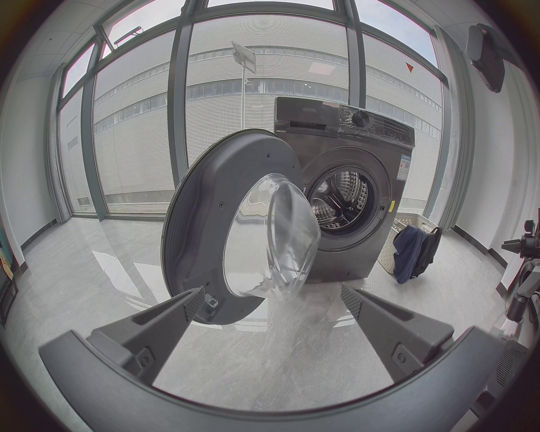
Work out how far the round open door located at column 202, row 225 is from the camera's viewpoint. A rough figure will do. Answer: About 17 cm from the camera.
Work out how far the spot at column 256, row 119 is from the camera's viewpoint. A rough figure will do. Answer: About 103 cm from the camera.
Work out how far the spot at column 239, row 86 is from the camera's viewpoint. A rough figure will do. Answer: About 91 cm from the camera.
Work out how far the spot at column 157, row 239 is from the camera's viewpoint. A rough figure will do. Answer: About 105 cm from the camera.
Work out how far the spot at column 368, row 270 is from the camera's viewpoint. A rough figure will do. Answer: About 71 cm from the camera.
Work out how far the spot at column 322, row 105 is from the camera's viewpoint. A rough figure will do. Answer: About 38 cm from the camera.
